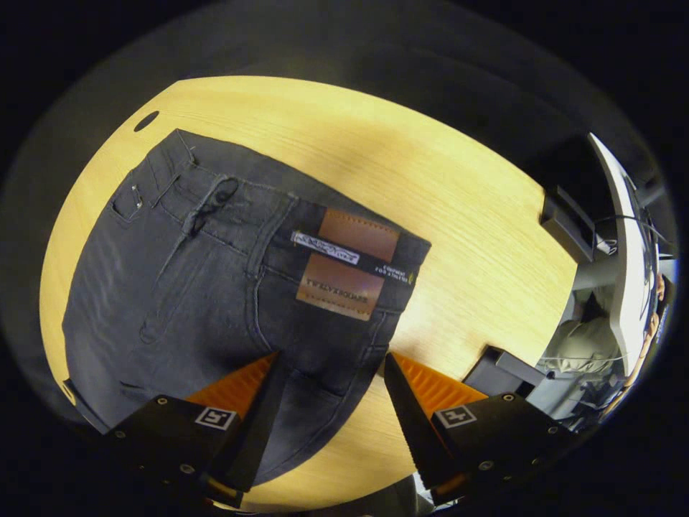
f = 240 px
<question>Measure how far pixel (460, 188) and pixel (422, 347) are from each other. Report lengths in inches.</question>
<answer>6 in or so.</answer>
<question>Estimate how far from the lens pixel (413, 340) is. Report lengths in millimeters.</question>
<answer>140 mm.</answer>
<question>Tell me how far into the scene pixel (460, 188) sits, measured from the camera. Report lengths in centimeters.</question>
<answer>Maybe 17 cm.</answer>
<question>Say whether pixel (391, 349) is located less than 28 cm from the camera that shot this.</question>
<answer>yep</answer>
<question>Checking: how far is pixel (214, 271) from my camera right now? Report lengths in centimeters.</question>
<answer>About 14 cm.</answer>
